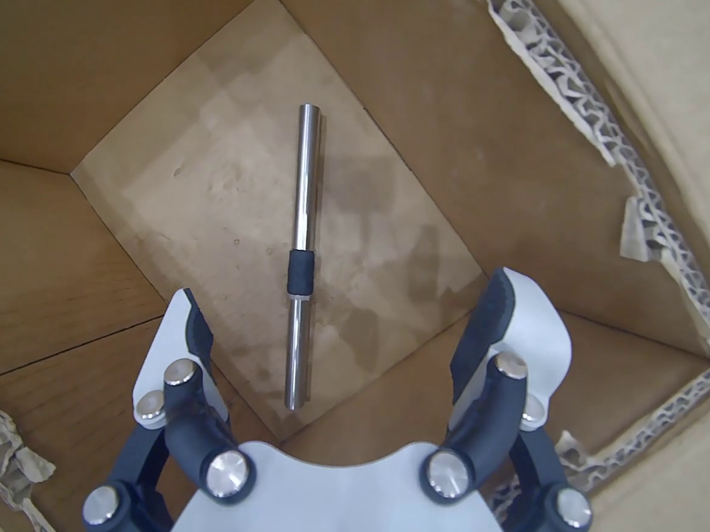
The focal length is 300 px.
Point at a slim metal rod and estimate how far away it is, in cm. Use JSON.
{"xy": [303, 201], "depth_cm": 22.6}
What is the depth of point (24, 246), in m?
0.176
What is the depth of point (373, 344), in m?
0.242
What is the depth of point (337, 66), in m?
0.224
